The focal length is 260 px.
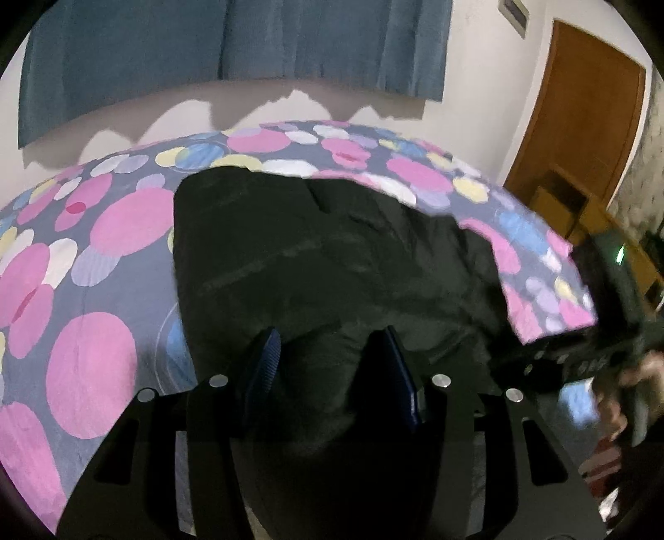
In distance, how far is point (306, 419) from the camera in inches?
3.48

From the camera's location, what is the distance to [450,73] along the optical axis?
0.813 m

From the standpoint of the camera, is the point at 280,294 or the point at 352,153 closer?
the point at 280,294

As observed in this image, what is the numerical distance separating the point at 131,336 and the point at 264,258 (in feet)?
0.504

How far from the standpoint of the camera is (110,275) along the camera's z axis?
0.703 ft

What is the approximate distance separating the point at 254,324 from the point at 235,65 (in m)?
0.609

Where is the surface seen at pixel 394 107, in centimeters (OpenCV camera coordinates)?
(25.0, -64.2, 85.3)

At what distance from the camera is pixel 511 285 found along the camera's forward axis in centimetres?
30.7

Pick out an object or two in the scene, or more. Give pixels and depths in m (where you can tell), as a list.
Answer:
- blue curtain (232, 41)
- large black padded jacket (332, 257): 0.173 m
- brown wooden door (581, 124)

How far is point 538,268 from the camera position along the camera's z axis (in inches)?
13.97

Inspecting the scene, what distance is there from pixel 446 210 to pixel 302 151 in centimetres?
30.5

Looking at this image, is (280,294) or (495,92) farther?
(495,92)

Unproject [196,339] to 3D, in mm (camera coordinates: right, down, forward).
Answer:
(-77, 39, 128)

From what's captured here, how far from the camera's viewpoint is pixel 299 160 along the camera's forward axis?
0.457m

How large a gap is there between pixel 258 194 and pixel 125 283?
17.7 centimetres

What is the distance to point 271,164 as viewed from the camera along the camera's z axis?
1.411ft

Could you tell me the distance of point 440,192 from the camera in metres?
0.473

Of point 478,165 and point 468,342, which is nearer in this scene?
point 468,342
